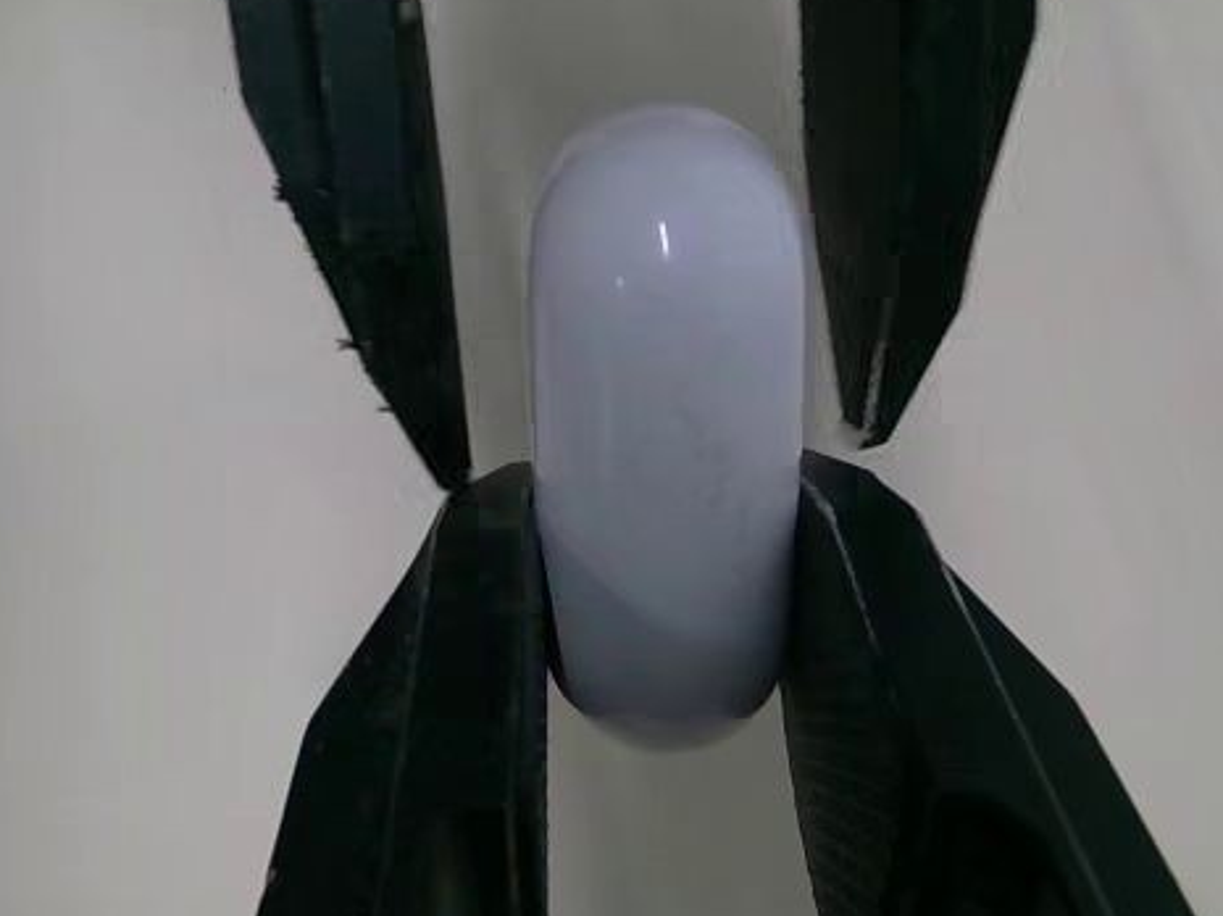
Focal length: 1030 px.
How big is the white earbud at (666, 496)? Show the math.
True span ≈ 4.9 cm
Edge pixels: (666, 109), (666, 740)
Apparent span = 740 - 109 = 631 px
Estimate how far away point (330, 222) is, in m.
0.084
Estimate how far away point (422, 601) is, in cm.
7.1
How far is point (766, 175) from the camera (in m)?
0.079
